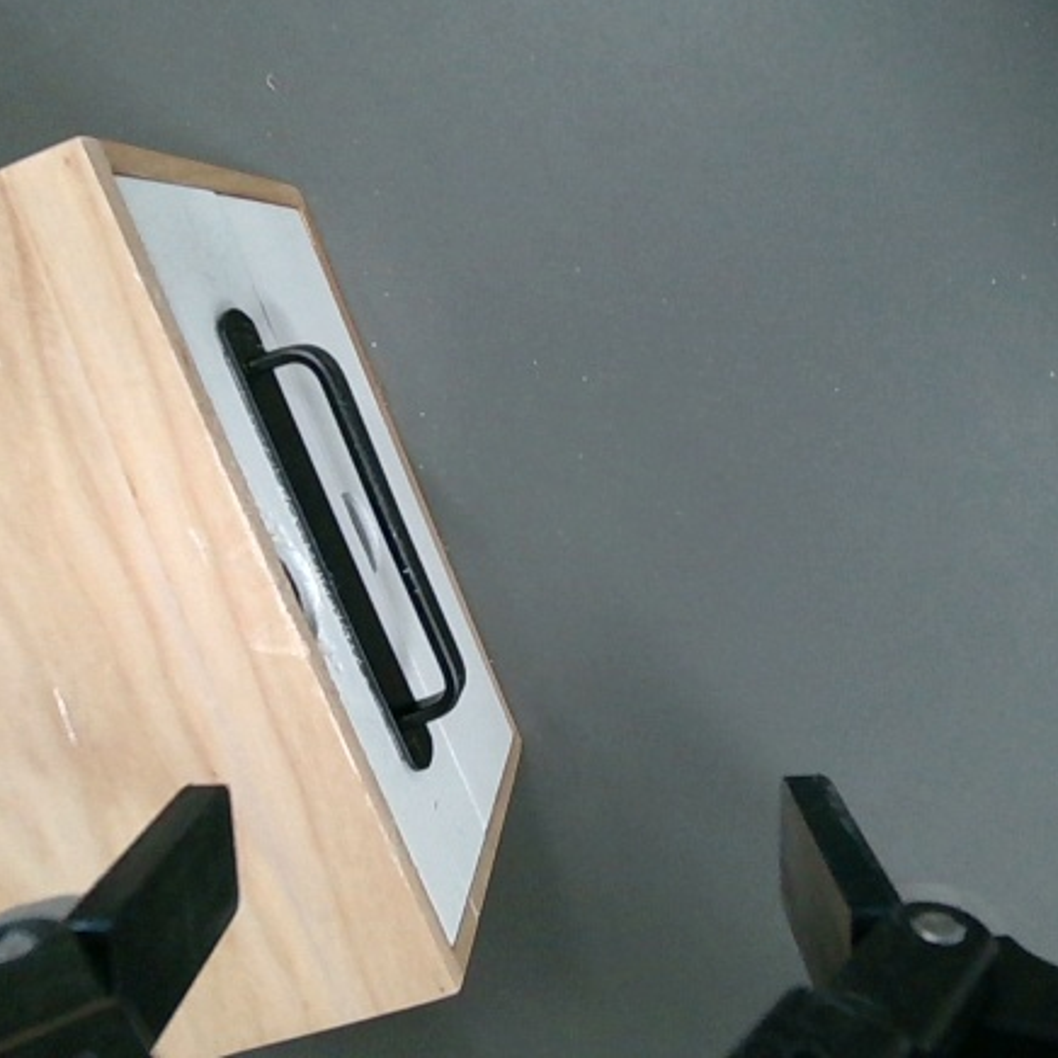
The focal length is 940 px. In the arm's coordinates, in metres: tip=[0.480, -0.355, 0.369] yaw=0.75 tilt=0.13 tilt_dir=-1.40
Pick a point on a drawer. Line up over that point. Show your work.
Drawer: at (69, 595)
Going straight down, the gripper lands at: (598, 467)
Offset right in the image: about -0.185 m
Offset up in the image: about -0.009 m
Image right, in the arm's axes = (cos(yaw), sin(yaw)) = (cos(0.75), sin(0.75)) = (0.732, 0.682)
Image up, in the arm's axes = (-sin(yaw), cos(yaw)) = (-0.682, 0.732)
Move = offset right * image right + offset up * image up = -0.185 * (0.732, 0.682) + (-0.009) * (-0.682, 0.732) = (-0.129, -0.133) m
Target = tip + move = (0.480, -0.355) + (-0.129, -0.133) = (0.351, -0.488) m
Distance to move = sqrt((-0.129)^2 + (-0.133)^2) = 0.185 m
Lined up before the move (within 0.02 m)? 0.185 >= 0.02, so no
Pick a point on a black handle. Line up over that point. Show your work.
Black handle: at (258, 365)
Going straight down, the gripper lands at: (598, 467)
Offset right in the image: about -0.126 m
Offset up in the image: about 0.071 m
Image right, in the arm's axes = (cos(yaw), sin(yaw)) = (cos(0.75), sin(0.75)) = (0.732, 0.682)
Image up, in the arm's axes = (-sin(yaw), cos(yaw)) = (-0.682, 0.732)
Move = offset right * image right + offset up * image up = -0.126 * (0.732, 0.682) + 0.071 * (-0.682, 0.732) = (-0.141, -0.034) m
Target = tip + move = (0.480, -0.355) + (-0.141, -0.034) = (0.339, -0.389) m
Distance to move = sqrt((-0.141)^2 + (-0.034)^2) = 0.145 m
Lined up before the move (within 0.02 m)? 0.145 >= 0.02, so no
